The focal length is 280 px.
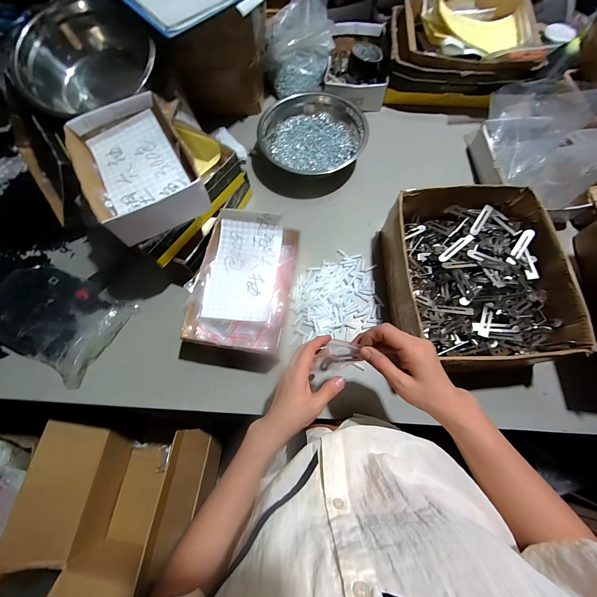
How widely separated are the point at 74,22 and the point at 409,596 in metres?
0.86

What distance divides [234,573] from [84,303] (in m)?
0.56

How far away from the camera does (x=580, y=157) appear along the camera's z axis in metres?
0.52

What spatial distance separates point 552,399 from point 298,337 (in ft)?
1.54

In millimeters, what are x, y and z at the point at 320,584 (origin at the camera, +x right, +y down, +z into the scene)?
(15, 197, 190)

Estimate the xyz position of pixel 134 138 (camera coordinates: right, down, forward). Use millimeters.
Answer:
(-284, -277, 478)

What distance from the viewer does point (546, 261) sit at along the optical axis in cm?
47.8

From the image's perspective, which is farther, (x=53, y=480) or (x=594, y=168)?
(x=53, y=480)

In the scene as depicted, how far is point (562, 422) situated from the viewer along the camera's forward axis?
1.576 ft

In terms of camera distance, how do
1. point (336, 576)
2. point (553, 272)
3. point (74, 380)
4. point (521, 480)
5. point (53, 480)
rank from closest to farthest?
point (336, 576), point (521, 480), point (553, 272), point (74, 380), point (53, 480)

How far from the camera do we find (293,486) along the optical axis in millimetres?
295

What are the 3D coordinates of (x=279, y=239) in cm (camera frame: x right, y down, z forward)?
(-3.8, -11.6, 54.0)

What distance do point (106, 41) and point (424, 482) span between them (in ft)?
2.85

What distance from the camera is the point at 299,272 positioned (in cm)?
58.1

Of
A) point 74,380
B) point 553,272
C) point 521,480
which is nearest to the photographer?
point 521,480

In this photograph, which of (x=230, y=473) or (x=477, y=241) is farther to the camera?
(x=477, y=241)

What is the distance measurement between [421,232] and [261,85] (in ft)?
1.84

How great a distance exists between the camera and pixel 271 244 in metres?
0.54

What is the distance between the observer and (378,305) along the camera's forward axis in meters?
0.56

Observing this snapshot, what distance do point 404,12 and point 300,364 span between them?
2.881ft

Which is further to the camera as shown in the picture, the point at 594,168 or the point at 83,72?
the point at 83,72

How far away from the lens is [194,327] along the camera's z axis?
0.51 metres

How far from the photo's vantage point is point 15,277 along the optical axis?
0.54 m
